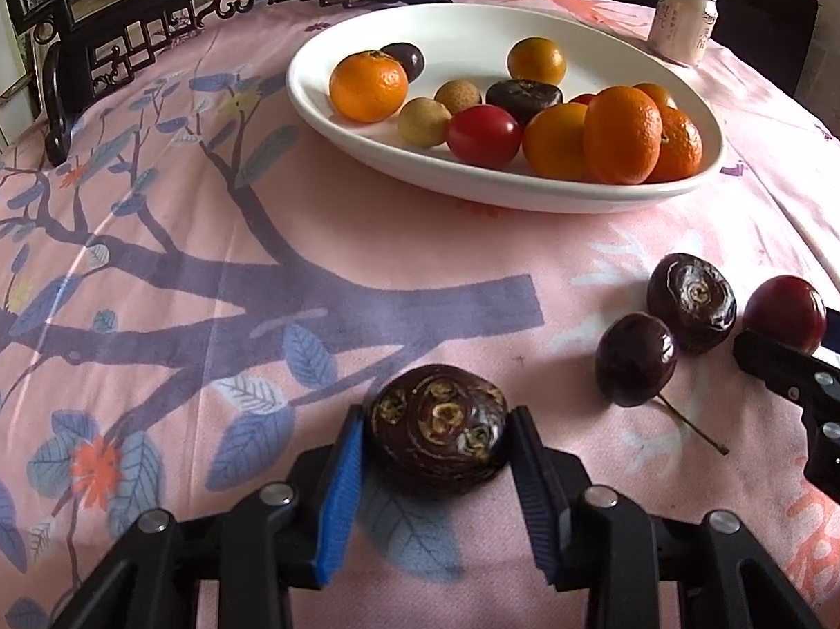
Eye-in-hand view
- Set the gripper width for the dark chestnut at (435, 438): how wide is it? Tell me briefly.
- In reality, the dark chestnut at (435, 438) is 1.4 inches wide.
